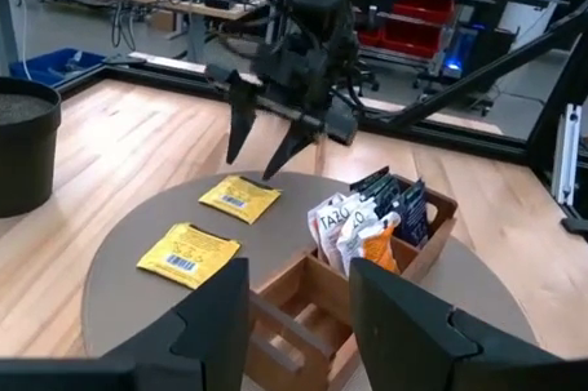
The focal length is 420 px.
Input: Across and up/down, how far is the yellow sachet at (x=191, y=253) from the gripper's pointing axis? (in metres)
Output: left: 0.07 metres; down: 0.11 metres
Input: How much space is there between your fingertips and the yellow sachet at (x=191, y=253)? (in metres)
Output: approximately 0.27 metres
